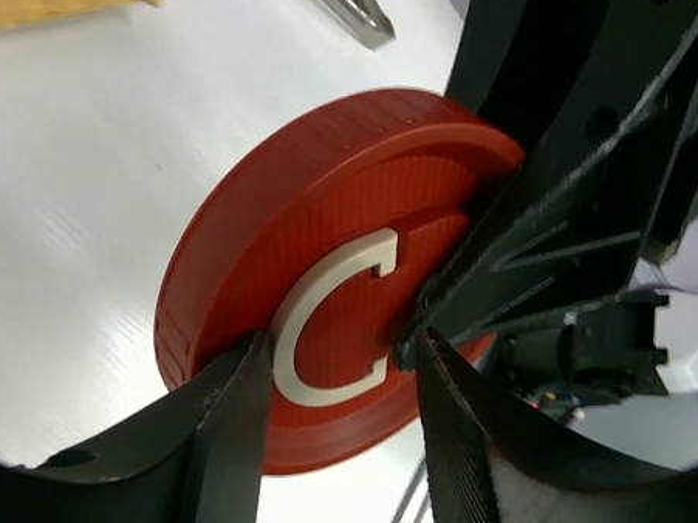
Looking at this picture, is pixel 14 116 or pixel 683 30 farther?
pixel 14 116

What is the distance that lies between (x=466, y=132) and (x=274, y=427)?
0.298 feet

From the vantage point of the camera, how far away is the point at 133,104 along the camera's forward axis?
388mm

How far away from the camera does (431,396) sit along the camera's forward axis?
113 mm

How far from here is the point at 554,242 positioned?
171 millimetres

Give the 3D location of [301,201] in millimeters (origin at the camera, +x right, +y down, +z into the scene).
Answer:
(-9, -11, 116)

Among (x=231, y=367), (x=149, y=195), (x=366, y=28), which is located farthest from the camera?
(x=366, y=28)

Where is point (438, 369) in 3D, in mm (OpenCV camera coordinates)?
(17, 20, 113)

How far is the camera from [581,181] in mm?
165

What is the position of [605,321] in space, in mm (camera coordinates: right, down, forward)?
(203, 47, 481)

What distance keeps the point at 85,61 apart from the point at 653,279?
2.400 ft

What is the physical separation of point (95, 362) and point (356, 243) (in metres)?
0.26

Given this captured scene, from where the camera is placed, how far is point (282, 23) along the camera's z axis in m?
0.48

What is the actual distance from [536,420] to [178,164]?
353 millimetres

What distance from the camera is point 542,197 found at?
0.500ft

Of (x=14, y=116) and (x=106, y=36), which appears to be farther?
(x=106, y=36)

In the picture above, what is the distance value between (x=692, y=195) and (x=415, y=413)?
0.11 metres

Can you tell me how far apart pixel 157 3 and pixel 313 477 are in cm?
33.2

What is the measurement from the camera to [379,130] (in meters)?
0.12

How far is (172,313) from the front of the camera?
0.13 m

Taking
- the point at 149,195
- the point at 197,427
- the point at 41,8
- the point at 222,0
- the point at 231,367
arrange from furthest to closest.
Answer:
the point at 222,0
the point at 149,195
the point at 41,8
the point at 231,367
the point at 197,427

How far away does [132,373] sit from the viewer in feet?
1.17
